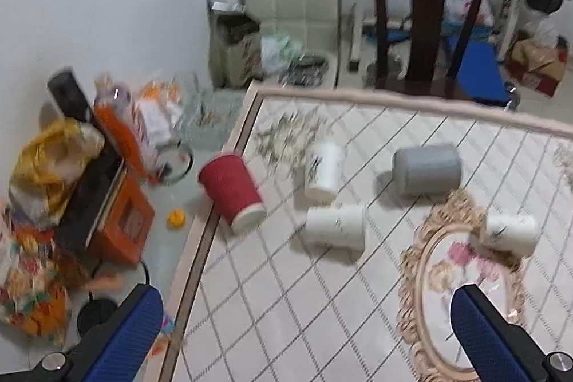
If this image were displayed mirrored, would the oval medallion show up on the left or right half? Return JSON. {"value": "left"}
If a hook dragged the oval medallion horizontally until it lined up with the picture's centre, would it move left or right? Return JSON. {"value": "left"}
Would the centre of the photo get closer to the grey cup near (426, 169) if the grey cup near (426, 169) were nudged slightly rightward? Return JSON. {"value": "no"}
If this image were displayed mirrored, would the grey cup near (426, 169) show up on the right or left half? Return JSON. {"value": "left"}
